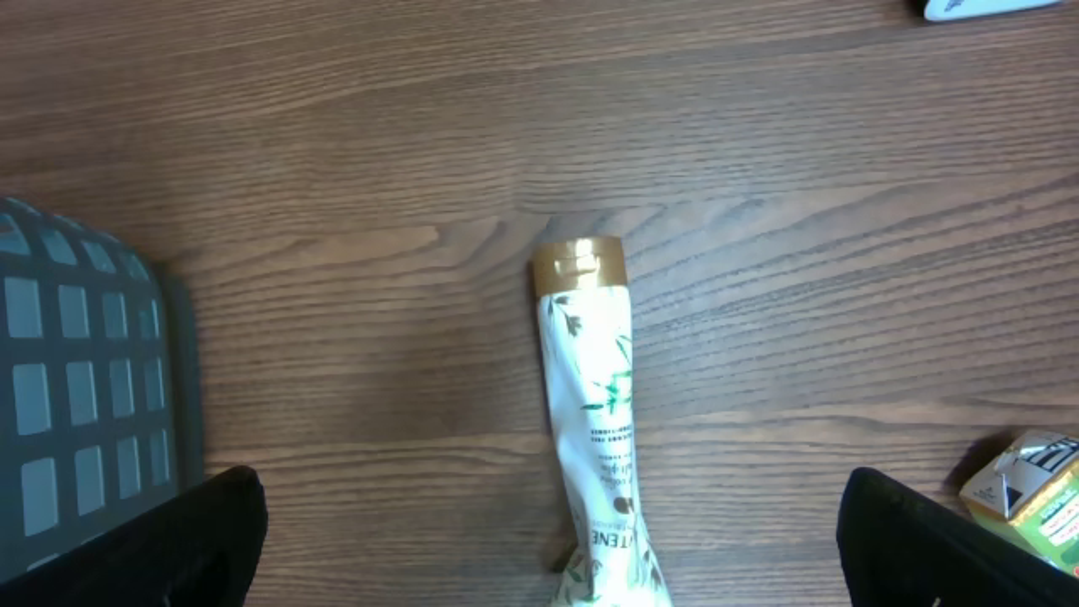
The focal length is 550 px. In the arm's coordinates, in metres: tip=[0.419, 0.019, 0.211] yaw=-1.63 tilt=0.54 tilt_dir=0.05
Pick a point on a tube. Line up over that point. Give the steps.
Tube: at (589, 420)
Going straight down, the gripper lands at: (562, 404)
Offset right in the image ≈ 0.012 m
Offset up in the image ≈ -0.007 m
Image right, in the arm's axes = (cos(yaw), sin(yaw)) = (cos(-1.63), sin(-1.63)) = (-0.059, -0.998)
Image up, in the arm's axes = (-sin(yaw), cos(yaw)) = (0.998, -0.059)
Move = offset right × image right + offset up × image up = 0.012 × (-0.059, -0.998) + (-0.007) × (0.998, -0.059) = (-0.008, -0.012) m
Target = tip + move = (0.419, 0.019) + (-0.008, -0.012) = (0.411, 0.007) m
Distance to move = √((-0.008)² + (-0.012)²) = 0.014 m
Lined up already (within 0.02 m)? 0.014 < 0.02, so yes
